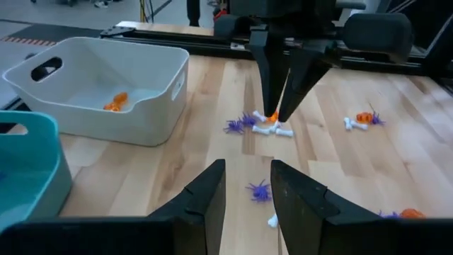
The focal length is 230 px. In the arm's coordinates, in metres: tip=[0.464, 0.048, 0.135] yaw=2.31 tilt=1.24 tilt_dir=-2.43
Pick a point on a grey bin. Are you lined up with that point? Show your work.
Grey bin: pixel (153, 105)
Where the gripper would land if lowered straight down: below the image
Error right in the image ≈ -0.091 m
Error up in the image ≈ 0.144 m
Image right, in the arm's axes = (cos(yaw), sin(yaw)) = (cos(2.31), sin(2.31)) = (-0.674, 0.739)
Image up, in the arm's axes = (-sin(yaw), cos(yaw)) = (-0.739, -0.674)
Move = error right × image right + error up × image up = -0.091 × (-0.674, 0.739) + 0.144 × (-0.739, -0.674) = (-0.045, -0.164) m
Goal = tip + move = (0.464, 0.048) + (-0.045, -0.164) = (0.419, -0.116) m
Distance to move = √((-0.045)² + (-0.164)²) = 0.170 m
Lined up (within 0.02 m)? 0.170 ≥ 0.02, so no
